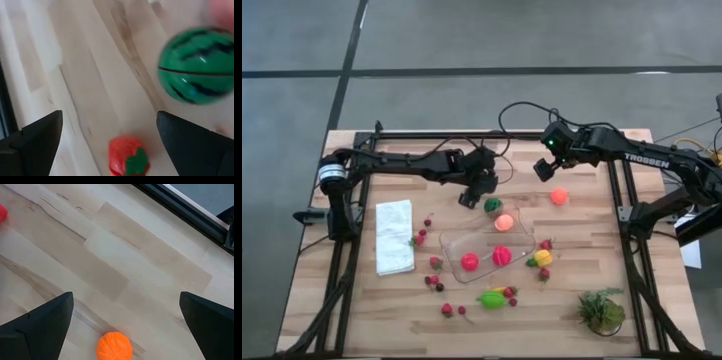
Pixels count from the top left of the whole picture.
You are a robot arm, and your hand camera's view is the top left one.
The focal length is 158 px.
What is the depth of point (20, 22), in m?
0.281
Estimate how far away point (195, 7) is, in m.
0.157
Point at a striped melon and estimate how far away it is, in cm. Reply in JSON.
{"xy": [202, 64], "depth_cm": 11.0}
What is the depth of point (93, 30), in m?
0.212
